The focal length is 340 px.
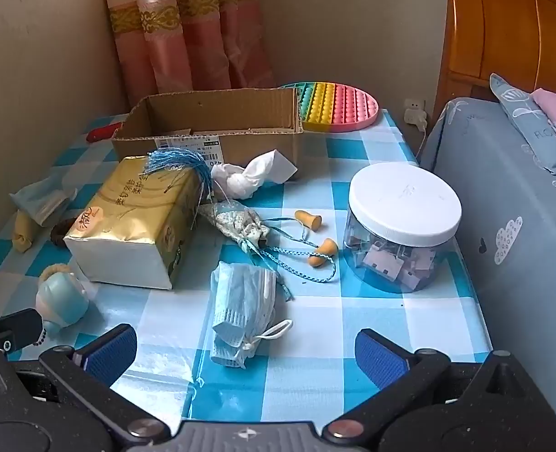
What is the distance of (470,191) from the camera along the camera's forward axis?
0.84 metres

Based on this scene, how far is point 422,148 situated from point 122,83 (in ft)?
3.29

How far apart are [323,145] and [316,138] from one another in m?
0.02

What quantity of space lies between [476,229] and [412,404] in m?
0.89

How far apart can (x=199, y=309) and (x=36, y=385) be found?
0.674 feet

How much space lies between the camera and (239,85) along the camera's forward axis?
0.84 meters

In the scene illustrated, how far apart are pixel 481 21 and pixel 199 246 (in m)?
1.12

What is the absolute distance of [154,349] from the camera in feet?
0.79

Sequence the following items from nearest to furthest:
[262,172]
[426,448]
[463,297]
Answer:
[426,448], [463,297], [262,172]

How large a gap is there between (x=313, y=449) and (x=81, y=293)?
26.0cm

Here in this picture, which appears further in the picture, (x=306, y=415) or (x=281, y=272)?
(x=281, y=272)

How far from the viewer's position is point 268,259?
309 mm

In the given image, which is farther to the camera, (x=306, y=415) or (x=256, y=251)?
(x=256, y=251)

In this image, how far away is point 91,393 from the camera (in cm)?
5.9

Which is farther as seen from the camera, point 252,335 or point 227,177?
point 227,177

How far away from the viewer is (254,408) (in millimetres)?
206

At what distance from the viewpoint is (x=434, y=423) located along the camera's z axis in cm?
5.2

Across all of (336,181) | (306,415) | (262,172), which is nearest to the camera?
(306,415)

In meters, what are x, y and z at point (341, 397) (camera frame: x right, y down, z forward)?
(0.046, 0.117, 0.211)

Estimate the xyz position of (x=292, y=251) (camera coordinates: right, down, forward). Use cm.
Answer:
(1.4, 2.3, 31.7)

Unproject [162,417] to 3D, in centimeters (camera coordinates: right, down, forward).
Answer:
(-7.9, 13.2, 19.8)

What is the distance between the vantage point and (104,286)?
28.6 centimetres

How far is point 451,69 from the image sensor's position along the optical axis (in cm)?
91.6
